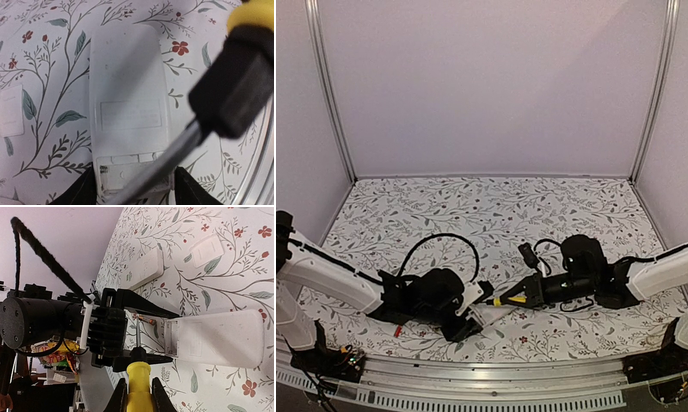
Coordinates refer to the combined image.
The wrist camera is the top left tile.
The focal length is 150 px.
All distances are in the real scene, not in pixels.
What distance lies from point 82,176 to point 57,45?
119 mm

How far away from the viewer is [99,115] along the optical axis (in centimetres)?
9.1

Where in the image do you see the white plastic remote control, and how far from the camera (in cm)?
(126,85), 9.5 cm

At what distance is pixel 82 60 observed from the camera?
0.393 feet

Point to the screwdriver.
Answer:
(170,155)

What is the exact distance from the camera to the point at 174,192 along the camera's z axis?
9.8 centimetres

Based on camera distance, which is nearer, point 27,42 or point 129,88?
point 129,88

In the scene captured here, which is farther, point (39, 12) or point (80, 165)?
point (39, 12)

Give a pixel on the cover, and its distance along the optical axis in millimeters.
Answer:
(10, 110), 104 millimeters

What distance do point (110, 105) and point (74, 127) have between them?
4.0 cm

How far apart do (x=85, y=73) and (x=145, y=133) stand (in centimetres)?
7.1

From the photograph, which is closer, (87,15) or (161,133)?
(161,133)

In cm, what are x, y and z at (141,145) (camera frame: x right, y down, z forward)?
(0.4, 2.8, 8.9)

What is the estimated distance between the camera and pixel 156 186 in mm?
88

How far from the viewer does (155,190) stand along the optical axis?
8.7 cm

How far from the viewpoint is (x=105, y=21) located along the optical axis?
0.132 metres

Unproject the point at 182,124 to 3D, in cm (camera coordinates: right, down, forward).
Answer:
(3.7, 2.0, 11.2)

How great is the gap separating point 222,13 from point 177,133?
0.559ft

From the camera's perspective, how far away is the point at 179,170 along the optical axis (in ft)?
0.291

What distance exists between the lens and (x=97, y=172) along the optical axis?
85mm
